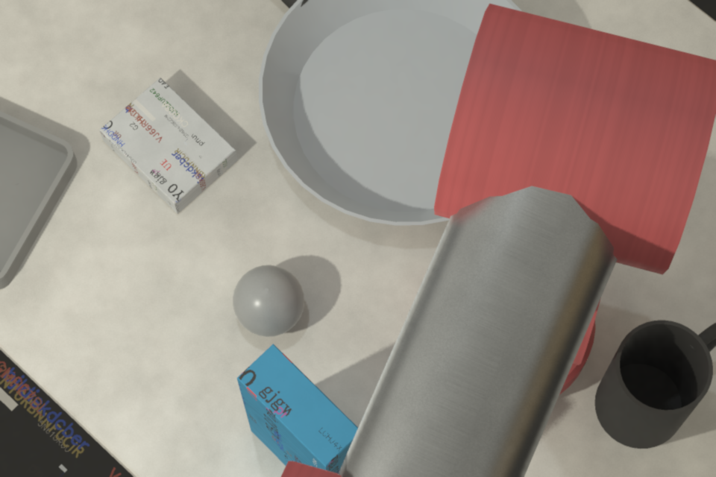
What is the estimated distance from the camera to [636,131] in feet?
2.29

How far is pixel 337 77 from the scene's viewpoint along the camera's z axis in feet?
4.66

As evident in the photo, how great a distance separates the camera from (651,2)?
1.45 metres

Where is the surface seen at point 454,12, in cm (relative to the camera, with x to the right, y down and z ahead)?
(8.2, -19.3, 143.3)

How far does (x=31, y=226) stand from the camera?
1357mm

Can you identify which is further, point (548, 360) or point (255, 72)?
point (255, 72)

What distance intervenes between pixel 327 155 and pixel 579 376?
0.906ft

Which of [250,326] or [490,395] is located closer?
[490,395]

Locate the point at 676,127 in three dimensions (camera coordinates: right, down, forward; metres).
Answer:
(0.133, -0.046, 0.699)

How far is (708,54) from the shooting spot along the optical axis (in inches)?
56.36

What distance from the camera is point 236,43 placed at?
1436mm

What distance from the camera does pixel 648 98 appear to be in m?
0.70

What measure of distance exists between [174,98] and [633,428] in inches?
18.11

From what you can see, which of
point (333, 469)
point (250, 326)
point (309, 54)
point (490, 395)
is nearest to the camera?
point (490, 395)

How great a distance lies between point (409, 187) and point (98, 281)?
26.6 centimetres

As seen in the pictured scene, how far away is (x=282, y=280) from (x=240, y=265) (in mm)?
71

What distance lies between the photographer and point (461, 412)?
703mm
